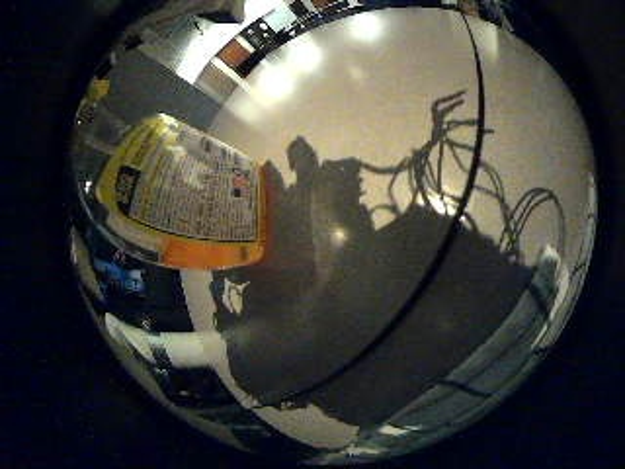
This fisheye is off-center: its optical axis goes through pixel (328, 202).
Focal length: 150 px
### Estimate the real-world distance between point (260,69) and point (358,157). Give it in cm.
57.4 cm

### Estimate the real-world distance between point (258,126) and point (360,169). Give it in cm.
15.0 cm

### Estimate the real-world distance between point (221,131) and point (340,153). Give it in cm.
34.3 cm

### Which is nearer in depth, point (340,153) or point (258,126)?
point (340,153)

